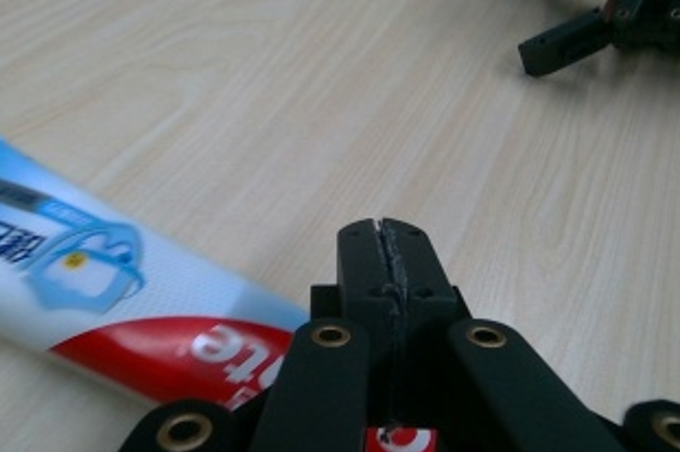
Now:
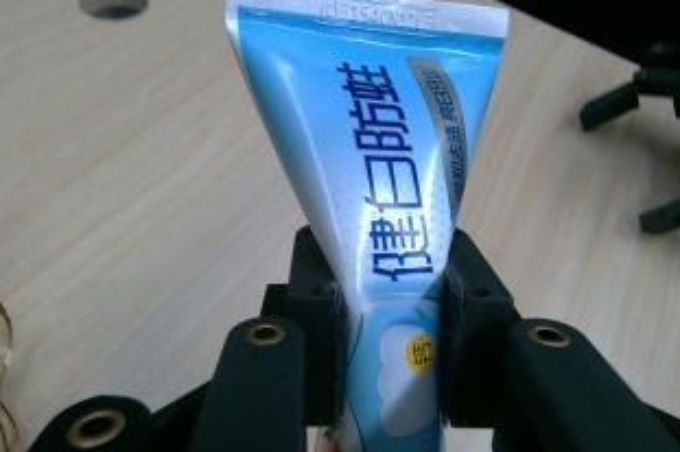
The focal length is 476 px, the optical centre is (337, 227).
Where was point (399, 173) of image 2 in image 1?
moved
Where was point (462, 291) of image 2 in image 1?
on the gripper
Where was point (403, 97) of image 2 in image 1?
moved
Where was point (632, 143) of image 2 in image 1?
out of view
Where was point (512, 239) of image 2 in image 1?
[373, 72]
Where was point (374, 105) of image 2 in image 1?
moved
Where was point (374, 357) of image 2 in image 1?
out of view
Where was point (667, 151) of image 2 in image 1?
[573, 6]
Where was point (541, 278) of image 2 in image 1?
[403, 115]
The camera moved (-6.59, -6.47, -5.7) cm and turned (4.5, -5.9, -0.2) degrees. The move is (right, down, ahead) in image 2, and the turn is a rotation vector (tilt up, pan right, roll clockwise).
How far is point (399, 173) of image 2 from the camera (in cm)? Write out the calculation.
Same point in image 1: it moved, so can't triangulate
Depth ~ 8.7 cm
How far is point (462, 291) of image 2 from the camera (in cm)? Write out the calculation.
Same point in image 1: it moves with the camera, so can't triangulate
Depth ~ 7.8 cm
